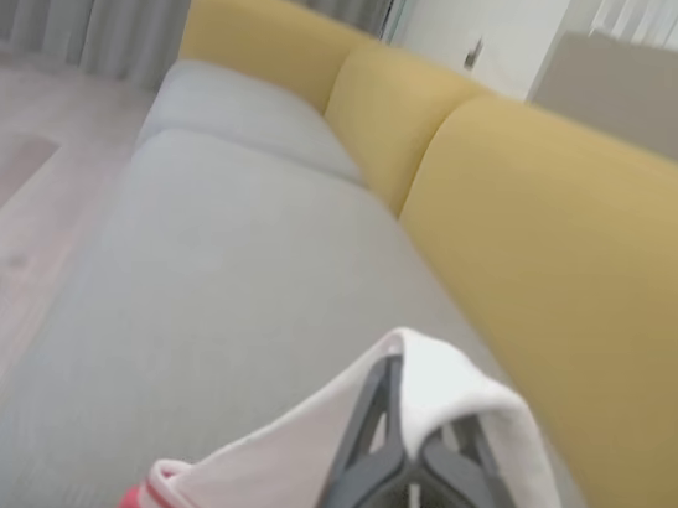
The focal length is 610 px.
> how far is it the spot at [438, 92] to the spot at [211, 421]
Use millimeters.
1260 mm
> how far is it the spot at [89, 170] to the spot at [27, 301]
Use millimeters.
867 mm
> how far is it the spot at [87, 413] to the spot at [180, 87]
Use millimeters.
1612 mm
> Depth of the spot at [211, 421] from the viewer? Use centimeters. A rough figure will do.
49 cm
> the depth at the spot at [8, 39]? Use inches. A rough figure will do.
129 in
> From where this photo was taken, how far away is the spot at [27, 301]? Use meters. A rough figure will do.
1.21 m
